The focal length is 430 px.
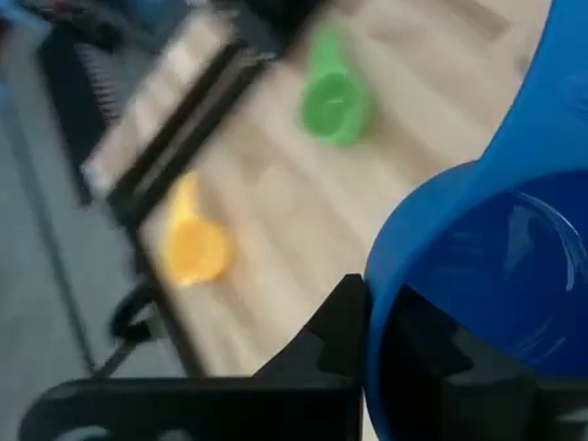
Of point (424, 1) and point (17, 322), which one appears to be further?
point (17, 322)

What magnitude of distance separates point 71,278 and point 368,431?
230.0cm

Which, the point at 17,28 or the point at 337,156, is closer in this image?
the point at 337,156

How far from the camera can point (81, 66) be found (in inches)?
101.93

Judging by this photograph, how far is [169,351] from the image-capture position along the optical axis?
529 millimetres

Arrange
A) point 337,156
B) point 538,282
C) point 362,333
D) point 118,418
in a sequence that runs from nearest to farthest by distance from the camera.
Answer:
point 118,418
point 362,333
point 538,282
point 337,156

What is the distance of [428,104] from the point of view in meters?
0.399

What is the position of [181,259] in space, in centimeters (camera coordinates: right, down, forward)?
(-13.0, 4.6, 50.7)

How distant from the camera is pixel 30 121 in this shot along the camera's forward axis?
2954mm

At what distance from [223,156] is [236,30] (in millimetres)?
152

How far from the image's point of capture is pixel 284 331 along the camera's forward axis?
45.3 cm

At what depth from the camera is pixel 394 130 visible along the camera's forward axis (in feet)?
1.367

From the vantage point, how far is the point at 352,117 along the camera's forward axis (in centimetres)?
42.0

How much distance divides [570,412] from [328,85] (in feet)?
1.417

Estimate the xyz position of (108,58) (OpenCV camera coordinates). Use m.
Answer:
(-1.036, -0.911, 2.449)

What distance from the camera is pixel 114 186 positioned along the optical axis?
0.659 meters

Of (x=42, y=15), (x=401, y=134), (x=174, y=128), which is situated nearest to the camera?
(x=401, y=134)

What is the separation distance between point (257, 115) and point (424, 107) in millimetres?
217

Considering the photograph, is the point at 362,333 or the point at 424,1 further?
the point at 424,1

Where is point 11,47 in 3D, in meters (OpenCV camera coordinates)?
(-2.156, -1.325, 3.397)

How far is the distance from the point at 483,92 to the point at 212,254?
0.333 m

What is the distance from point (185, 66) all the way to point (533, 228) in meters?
0.602

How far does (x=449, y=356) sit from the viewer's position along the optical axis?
0.203 feet
